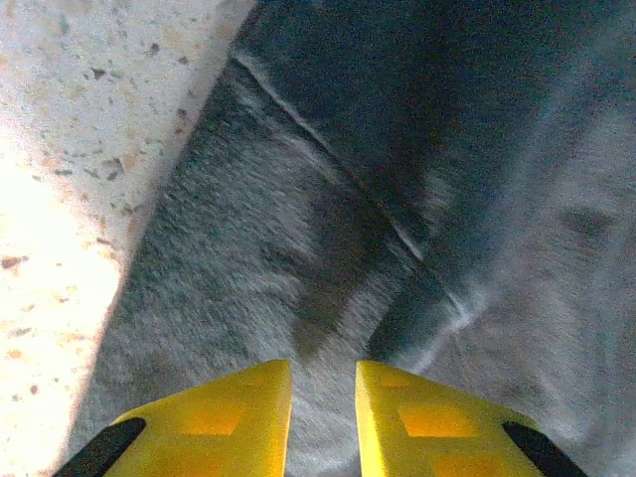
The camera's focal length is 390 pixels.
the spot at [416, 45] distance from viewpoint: 74 millimeters
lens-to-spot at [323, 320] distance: 97 millimeters
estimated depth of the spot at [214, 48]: 65 millimeters
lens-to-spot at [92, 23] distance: 58 millimeters
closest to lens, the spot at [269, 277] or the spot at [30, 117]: the spot at [30, 117]
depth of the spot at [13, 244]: 71 millimeters
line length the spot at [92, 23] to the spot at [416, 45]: 56 millimeters
